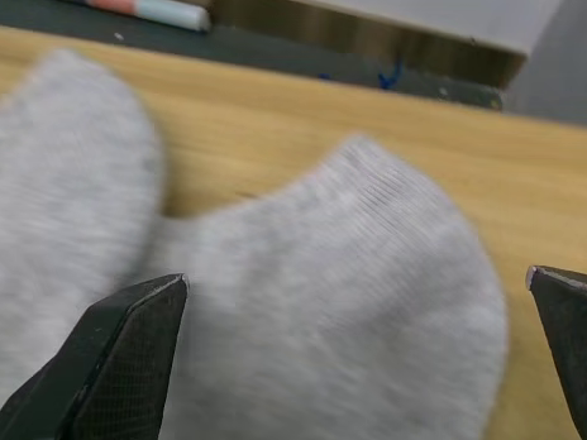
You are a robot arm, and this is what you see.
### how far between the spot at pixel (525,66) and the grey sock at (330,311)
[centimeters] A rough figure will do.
94 cm

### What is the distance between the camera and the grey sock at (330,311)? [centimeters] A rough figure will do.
10 cm

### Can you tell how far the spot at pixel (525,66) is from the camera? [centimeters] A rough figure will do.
88 cm

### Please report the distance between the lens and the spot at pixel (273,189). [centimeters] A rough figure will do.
12 cm

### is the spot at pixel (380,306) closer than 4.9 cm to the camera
nope

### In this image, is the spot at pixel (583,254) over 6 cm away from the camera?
yep

